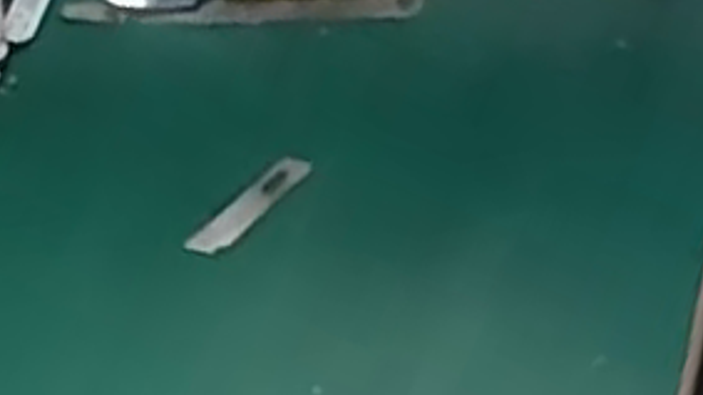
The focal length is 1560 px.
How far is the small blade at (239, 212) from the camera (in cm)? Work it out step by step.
Edges: (197, 253), (304, 159)
Real span ~ 3.7 cm
Apparent span = sqrt((304 - 197)**2 + (253 - 159)**2) = 142 px
Depth = focal length * real span / apparent span = 1560 * 3.7 / 142 = 40.6 cm
